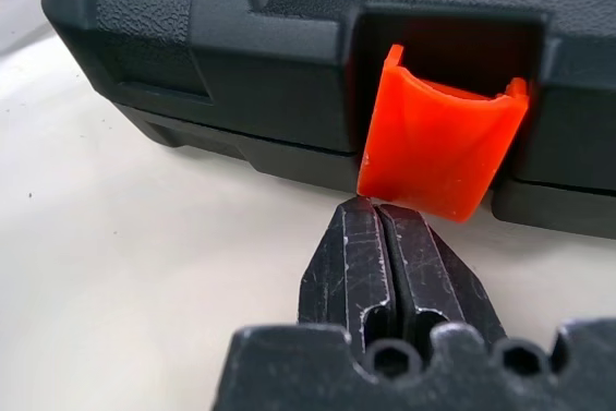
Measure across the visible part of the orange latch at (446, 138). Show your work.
Real size: about 2.6 cm
Edges: (370, 117), (506, 155)
Size in the image = sqrt((506 - 370)^2 + (155 - 117)^2) = 141 px
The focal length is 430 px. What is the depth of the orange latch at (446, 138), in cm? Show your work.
Depth = focal length * real size / size in the image = 430 * 2.6 / 141 = 7.9 cm
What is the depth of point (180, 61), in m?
0.101
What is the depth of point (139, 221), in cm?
14.0
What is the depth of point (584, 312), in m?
0.100
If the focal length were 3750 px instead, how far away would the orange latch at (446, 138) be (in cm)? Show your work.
Depth = focal length * real size / size in the image = 3750 * 2.6 / 141 = 69.1 cm
